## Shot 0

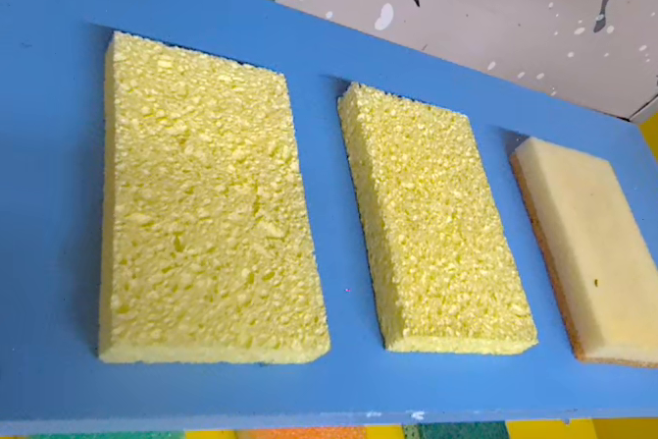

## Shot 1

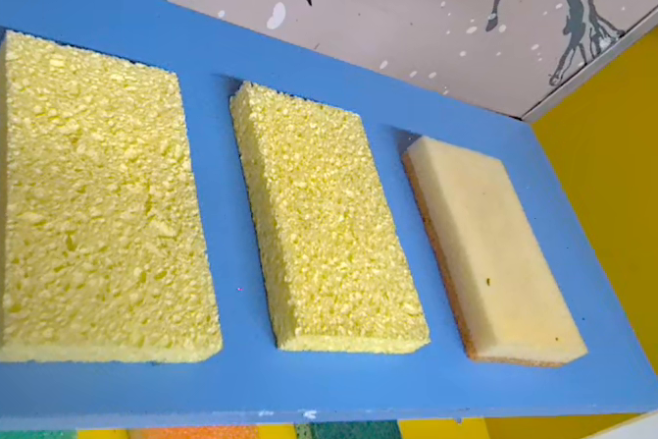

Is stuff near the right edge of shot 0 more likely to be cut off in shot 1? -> No
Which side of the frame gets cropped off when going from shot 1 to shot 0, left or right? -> Right
